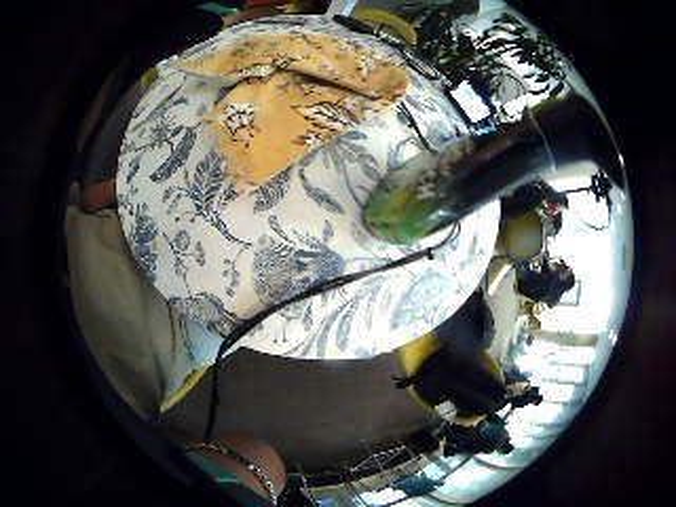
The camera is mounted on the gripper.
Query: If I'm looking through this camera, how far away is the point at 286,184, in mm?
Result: The depth is 148 mm.
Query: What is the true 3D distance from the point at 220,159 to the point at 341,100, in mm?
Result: approx 150 mm
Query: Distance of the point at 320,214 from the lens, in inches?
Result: It's roughly 6.3 in from the lens.
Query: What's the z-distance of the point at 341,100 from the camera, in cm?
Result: About 14.6 cm from the camera.
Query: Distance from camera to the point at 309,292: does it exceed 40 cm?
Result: no
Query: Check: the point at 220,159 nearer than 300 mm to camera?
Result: yes
